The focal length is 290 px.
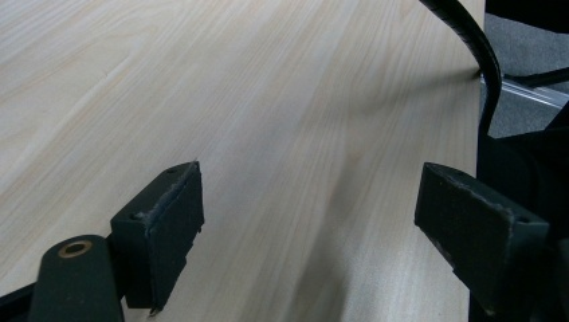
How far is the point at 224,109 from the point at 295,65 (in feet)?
0.20

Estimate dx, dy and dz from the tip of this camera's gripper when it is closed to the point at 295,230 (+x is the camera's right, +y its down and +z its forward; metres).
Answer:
(-0.004, 0.026, 0.029)

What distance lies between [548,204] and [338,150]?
218 millimetres

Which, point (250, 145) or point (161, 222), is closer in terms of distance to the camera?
point (161, 222)

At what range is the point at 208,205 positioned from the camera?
14.5 cm

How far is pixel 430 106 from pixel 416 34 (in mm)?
76

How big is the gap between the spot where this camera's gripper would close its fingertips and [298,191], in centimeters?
4.0

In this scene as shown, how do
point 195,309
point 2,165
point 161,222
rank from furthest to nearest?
point 2,165 > point 195,309 > point 161,222

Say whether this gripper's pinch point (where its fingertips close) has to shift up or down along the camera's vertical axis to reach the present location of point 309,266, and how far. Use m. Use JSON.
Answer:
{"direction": "down", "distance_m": 0.041}

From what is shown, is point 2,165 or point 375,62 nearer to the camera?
point 2,165

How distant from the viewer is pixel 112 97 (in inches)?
6.83

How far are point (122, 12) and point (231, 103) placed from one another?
0.396 feet

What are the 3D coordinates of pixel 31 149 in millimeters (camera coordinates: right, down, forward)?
(-133, -6, 152)

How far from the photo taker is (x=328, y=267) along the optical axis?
0.441ft

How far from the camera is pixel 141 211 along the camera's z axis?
0.219 ft

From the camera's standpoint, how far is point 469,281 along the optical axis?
73 mm

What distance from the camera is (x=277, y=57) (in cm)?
20.3

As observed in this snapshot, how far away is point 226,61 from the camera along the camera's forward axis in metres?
0.20

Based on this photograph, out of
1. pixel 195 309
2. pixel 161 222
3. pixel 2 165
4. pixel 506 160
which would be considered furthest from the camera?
pixel 506 160

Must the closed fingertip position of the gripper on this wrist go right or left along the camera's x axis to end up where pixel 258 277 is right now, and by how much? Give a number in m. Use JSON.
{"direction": "left", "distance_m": 0.021}

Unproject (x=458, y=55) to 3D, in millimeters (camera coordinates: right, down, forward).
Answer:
(132, -80, 220)

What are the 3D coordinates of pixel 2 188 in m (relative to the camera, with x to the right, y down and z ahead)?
(-0.137, 0.013, 0.141)

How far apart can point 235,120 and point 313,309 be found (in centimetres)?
10.8

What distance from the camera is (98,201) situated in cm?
14.1

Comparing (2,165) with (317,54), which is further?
(317,54)

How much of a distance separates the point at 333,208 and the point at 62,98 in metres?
0.17

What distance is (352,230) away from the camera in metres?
0.14
